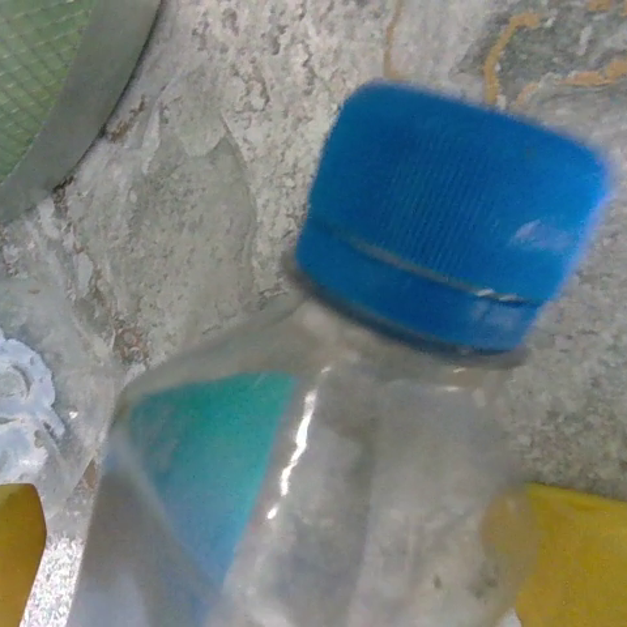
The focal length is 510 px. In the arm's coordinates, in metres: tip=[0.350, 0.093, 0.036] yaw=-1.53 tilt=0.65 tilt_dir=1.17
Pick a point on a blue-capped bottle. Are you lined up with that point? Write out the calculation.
Blue-capped bottle: at (344, 392)
Spot straight below the gripper: (272, 507)
Error right in the image ≈ 0.010 m
Error up in the image ≈ 0.022 m
Image right, in the arm's axes = (cos(yaw), sin(yaw)) = (cos(-1.53), sin(-1.53)) = (0.041, -0.999)
Image up, in the arm's axes = (-sin(yaw), cos(yaw)) = (0.999, 0.041)
Move = error right × image right + error up × image up = 0.010 × (0.041, -0.999) + 0.022 × (0.999, 0.041) = (0.022, -0.009) m
New position = tip + move = (0.350, 0.093) + (0.022, -0.009) = (0.372, 0.084) m
Distance to move = √(0.022² + (-0.009)²) = 0.024 m
Lined up (within 0.02 m)? 0.024 ≥ 0.02, so no
